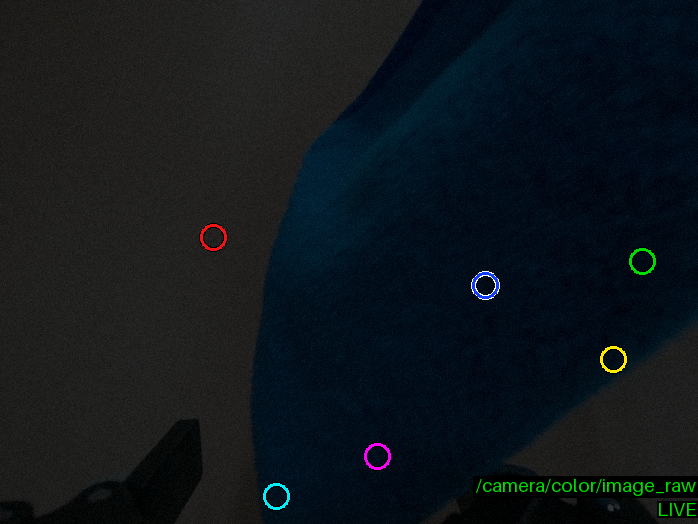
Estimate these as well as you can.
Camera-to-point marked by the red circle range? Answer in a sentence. Relative to the camera, the point marked by the red circle sits at a depth of 17.2in.
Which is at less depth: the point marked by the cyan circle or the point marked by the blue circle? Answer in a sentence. Measured from the camera, the closer of the point marked by the cyan circle and the point marked by the blue circle is the point marked by the blue circle.
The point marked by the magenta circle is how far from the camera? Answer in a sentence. The image puts the point marked by the magenta circle at a depth of 5.4in.
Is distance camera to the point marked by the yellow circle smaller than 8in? yes
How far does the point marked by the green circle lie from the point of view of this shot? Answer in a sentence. Looking through the camera, the point marked by the green circle is about 3.7in away.
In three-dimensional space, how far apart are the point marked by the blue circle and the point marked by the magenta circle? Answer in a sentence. The straight-line distance between the point marked by the blue circle and the point marked by the magenta circle is 2.6in.
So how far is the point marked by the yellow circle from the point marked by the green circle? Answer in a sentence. Measured point to point, the point marked by the yellow circle and the point marked by the green circle are 0.9in apart.
